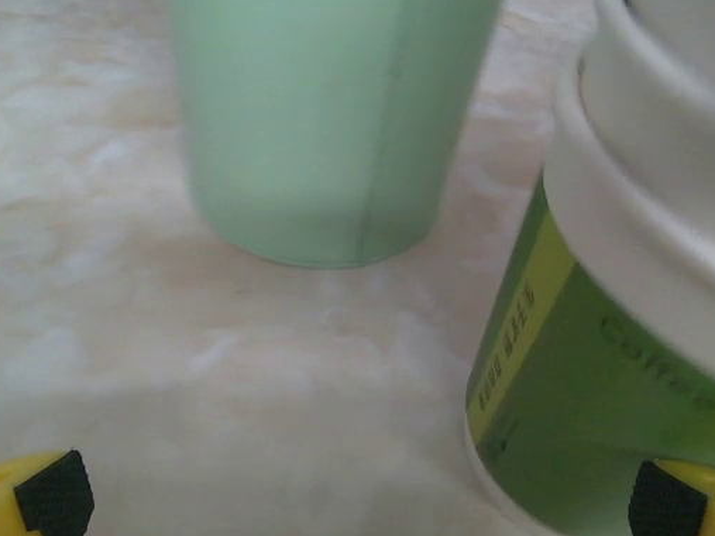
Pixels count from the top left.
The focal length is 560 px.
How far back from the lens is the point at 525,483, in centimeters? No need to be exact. About 13 cm from the camera.
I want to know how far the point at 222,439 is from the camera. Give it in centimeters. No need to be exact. It's about 15 cm away.
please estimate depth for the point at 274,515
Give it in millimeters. Looks like 143 mm.
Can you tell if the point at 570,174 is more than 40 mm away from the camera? Yes
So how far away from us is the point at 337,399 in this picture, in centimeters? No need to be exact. About 17 cm from the camera.
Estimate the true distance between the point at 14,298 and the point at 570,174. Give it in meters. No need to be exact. About 0.17 m.
